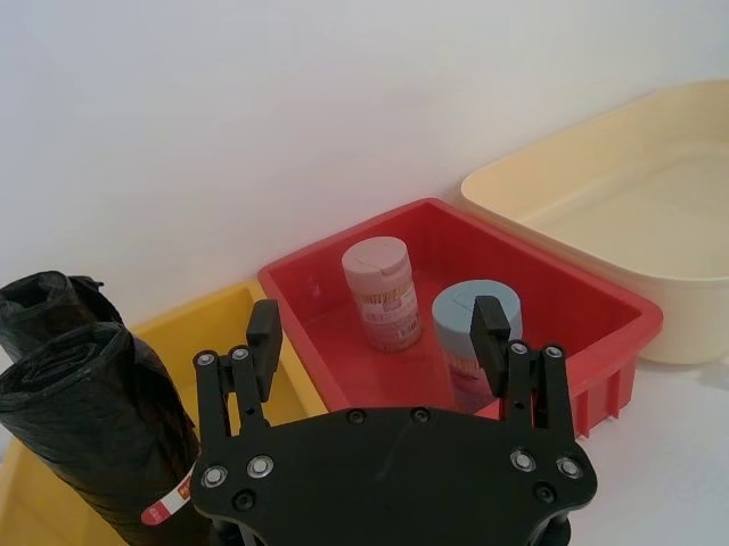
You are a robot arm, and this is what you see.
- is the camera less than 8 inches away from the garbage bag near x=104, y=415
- Yes.
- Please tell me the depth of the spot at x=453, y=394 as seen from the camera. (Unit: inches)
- About 11.4 inches.
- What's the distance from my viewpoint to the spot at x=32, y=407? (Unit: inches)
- About 5.8 inches.
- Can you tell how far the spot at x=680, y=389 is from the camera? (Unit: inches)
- About 11.5 inches.
